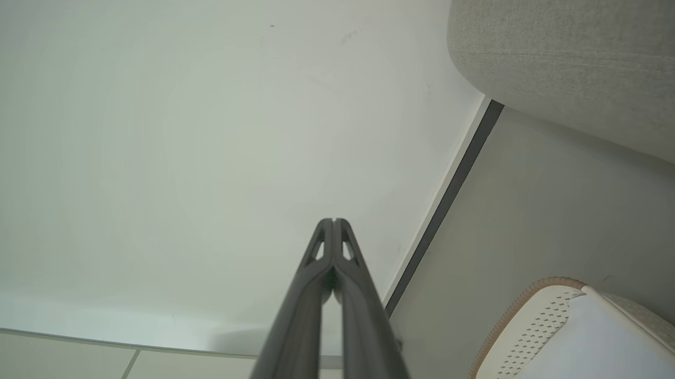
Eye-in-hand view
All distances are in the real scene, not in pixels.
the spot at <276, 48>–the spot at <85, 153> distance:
55.7 cm
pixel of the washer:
No washer in view
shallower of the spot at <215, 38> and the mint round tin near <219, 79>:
Not found
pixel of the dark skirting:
<449, 195>
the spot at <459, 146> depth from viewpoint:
70.7 cm
